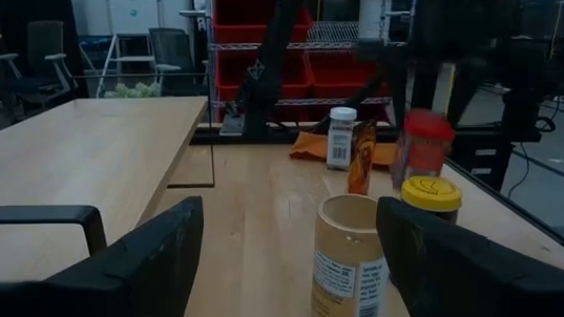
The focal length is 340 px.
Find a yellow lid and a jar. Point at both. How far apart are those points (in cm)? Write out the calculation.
Yellow lid: pixel (430, 192), depth ≈ 29.5 cm
Jar: pixel (343, 114), depth ≈ 59.1 cm
Gap across the image ≈ 10.2 cm
Depth gap = 59.1 − 29.5 = 29.6 cm
Distance = √(gap across the image² + depth gap²) = √(10.2² + 29.6²) = 31.3 cm
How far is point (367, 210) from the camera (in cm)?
27.5
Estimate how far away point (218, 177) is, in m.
0.587
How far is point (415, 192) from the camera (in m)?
0.297
